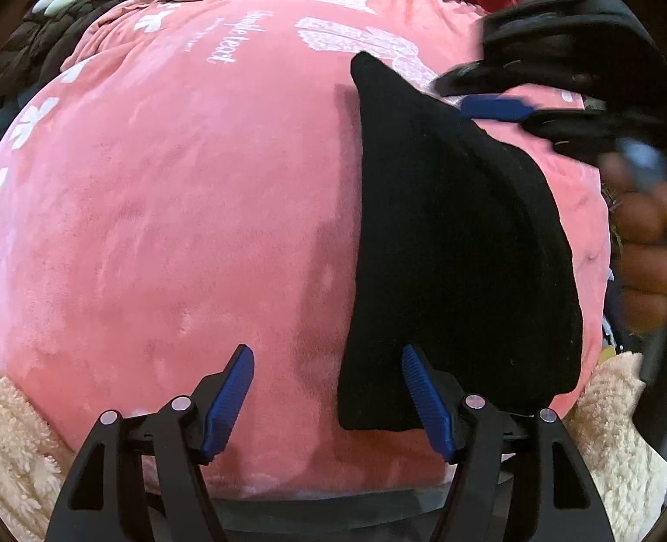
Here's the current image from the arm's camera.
Q1. What's the camera depth reading for the black cloth seen at <455, 249> in centimetres? Round it. Answer in a sentence. Answer "NOT_FOUND" if you can't see it.
A1. From the lens, the black cloth seen at <455, 249> is about 14 cm away.

Q2. Which of the spot at <260, 103> and the spot at <332, 441> is at the front, depth-wise? Answer in a sentence.
A2. The spot at <260, 103> and the spot at <332, 441> differ in depth, and the closer of them is the spot at <332, 441>.

Q3. Tell which is farther away: the spot at <533, 302> or the spot at <336, 511>. Answer in a sentence.
A3. Of the spot at <533, 302> and the spot at <336, 511>, the more distant from the viewpoint is the spot at <533, 302>.

